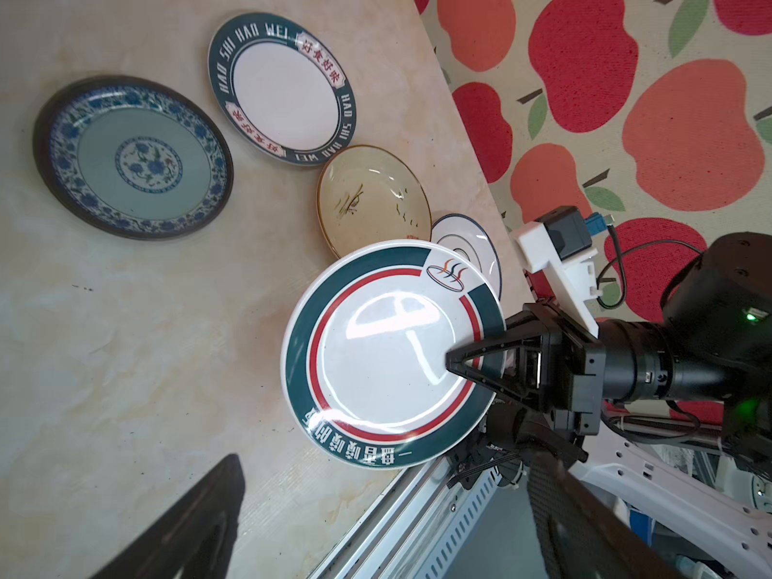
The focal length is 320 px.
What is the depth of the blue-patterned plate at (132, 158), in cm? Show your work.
Actual size ≈ 14.8 cm
Opposite edges: (98, 227), (167, 88)
Apparent size = √((167 − 98)² + (227 − 88)²) = 155 px
Depth = focal length × actual size ÷ apparent size = 320 × 14.8 ÷ 155 = 30.6 cm
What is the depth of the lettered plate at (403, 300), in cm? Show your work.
Actual size ≈ 17.2 cm
Opposite edges: (371, 467), (409, 240)
Apparent size = √((409 − 371)² + (467 − 240)²) = 230 px
Depth = focal length × actual size ÷ apparent size = 320 × 17.2 ÷ 230 = 23.9 cm
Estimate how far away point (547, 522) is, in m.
0.085
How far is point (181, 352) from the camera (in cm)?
31.5
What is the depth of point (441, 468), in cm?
46.4
